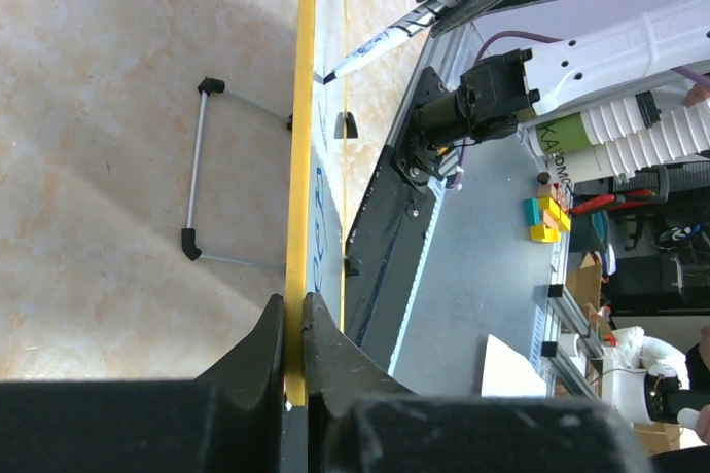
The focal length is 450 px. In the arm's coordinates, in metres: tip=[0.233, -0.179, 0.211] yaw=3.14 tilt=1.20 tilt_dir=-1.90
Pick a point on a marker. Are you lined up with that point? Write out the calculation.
Marker: pixel (387, 43)
Going straight down, the gripper lands at: (106, 323)
Error right in the picture: about 0.052 m
Error up in the picture: about 0.123 m
Picture right, in the arm's axes = (cos(yaw), sin(yaw)) = (cos(3.14), sin(3.14)) = (-1.000, 0.002)
Picture up, in the arm's axes = (-sin(yaw), cos(yaw)) = (-0.002, -1.000)
Move = error right * picture right + error up * picture up = 0.052 * (-1.000, 0.002) + 0.123 * (-0.002, -1.000) = (-0.052, -0.123) m
New position = tip + move = (0.233, -0.179) + (-0.052, -0.123) = (0.181, -0.302) m
Distance to move = sqrt((-0.052)^2 + (-0.123)^2) = 0.134 m
Lined up (within 0.02 m)? 0.134 >= 0.02, so no
